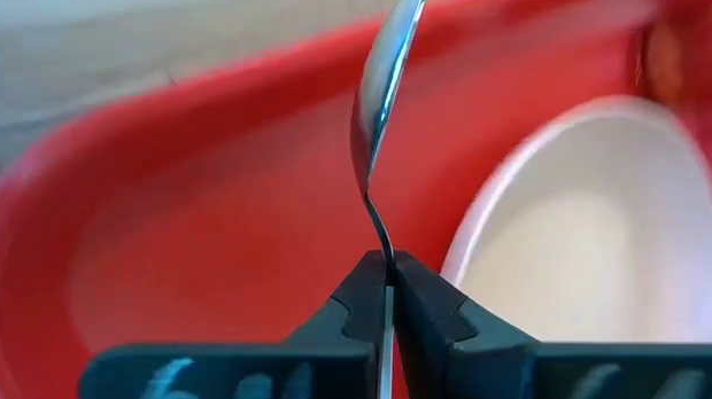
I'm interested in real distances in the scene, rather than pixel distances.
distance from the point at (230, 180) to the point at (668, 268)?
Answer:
Around 31 cm.
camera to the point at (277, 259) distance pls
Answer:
Around 16 cm.
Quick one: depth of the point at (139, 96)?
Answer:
Around 13 cm.
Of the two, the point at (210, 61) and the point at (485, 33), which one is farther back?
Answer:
The point at (485, 33).
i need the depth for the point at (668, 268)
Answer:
Around 27 cm.
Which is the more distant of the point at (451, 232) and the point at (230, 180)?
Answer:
The point at (451, 232).
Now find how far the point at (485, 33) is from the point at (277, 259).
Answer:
Around 16 cm.
